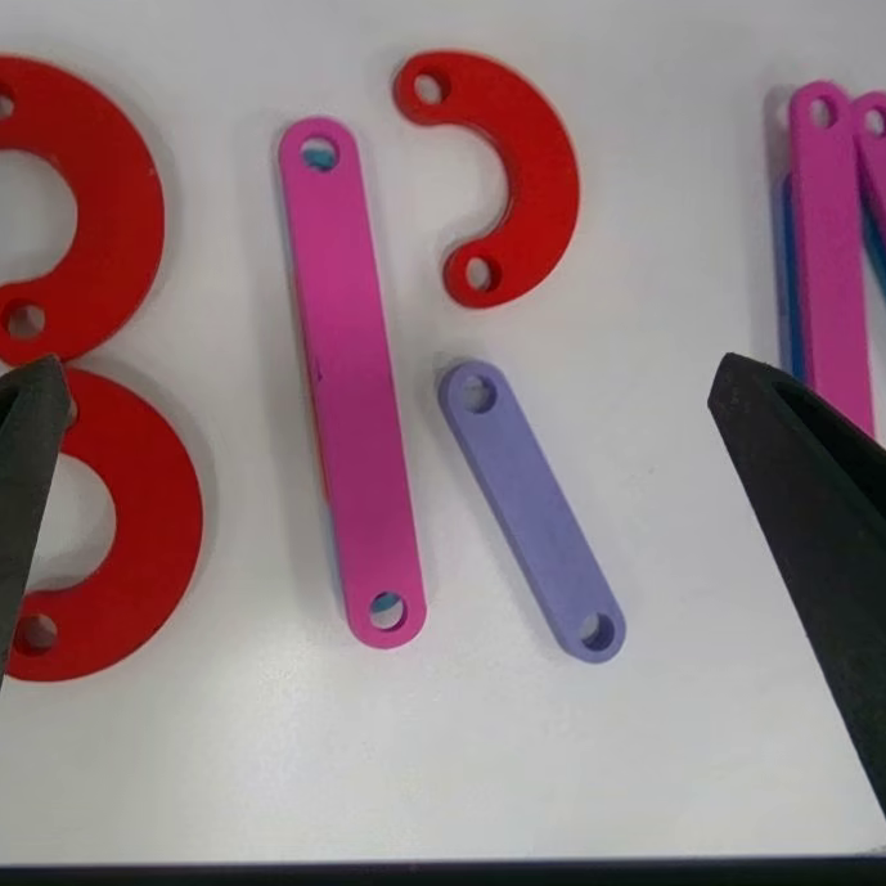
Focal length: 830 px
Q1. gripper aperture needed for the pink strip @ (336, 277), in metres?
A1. 0.021 m

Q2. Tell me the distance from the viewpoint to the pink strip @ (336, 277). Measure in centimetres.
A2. 20.7 cm

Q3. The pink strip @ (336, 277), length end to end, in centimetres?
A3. 13.2 cm

